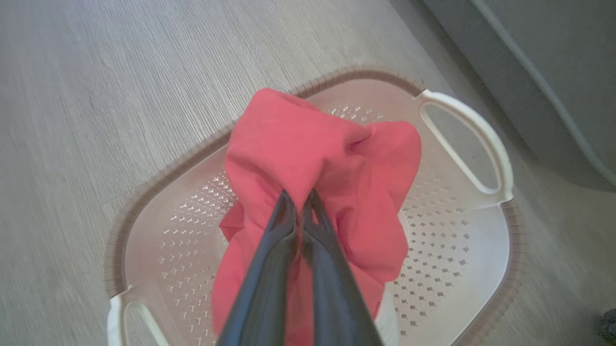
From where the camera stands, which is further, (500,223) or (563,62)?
(563,62)

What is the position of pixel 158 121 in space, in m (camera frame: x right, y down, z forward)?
(-0.222, -0.066, 0.351)

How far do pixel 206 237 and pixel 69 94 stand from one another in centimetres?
33.7

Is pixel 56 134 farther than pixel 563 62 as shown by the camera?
Yes

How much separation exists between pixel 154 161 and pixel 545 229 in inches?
23.93

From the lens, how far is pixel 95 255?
0.302 m

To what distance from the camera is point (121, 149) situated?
0.337 meters

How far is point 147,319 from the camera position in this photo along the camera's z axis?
0.171 metres

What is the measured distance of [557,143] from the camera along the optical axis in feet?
0.869

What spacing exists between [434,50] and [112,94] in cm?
54.1

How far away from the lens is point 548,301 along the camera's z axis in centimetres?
33.0

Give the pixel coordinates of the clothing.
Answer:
(299,154)

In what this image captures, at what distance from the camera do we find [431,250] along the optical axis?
0.267 metres

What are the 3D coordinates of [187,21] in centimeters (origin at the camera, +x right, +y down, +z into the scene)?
(-20.2, -24.5, 39.5)

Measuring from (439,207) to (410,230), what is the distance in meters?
0.070

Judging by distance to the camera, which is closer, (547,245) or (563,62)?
(563,62)

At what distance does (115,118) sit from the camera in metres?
0.347

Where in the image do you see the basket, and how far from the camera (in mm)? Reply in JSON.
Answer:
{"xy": [447, 249], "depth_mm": 245}

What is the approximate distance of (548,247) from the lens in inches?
13.83
